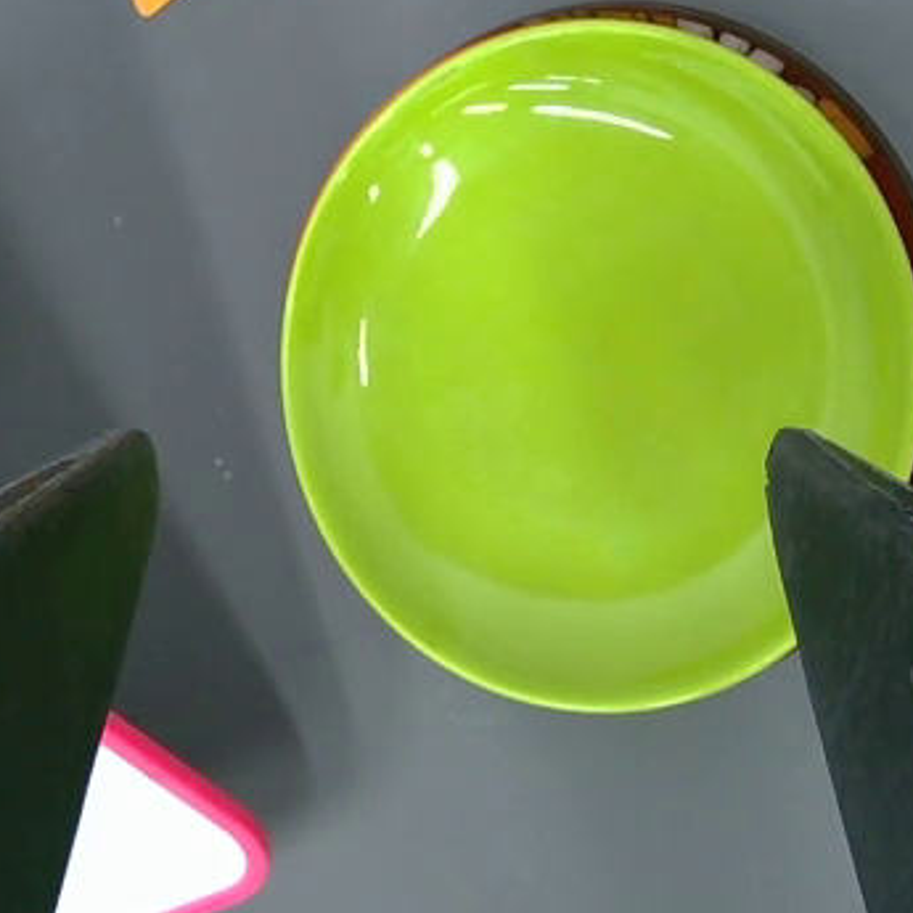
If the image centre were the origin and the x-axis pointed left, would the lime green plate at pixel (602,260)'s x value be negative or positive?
negative
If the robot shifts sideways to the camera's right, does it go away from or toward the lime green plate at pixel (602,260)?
toward
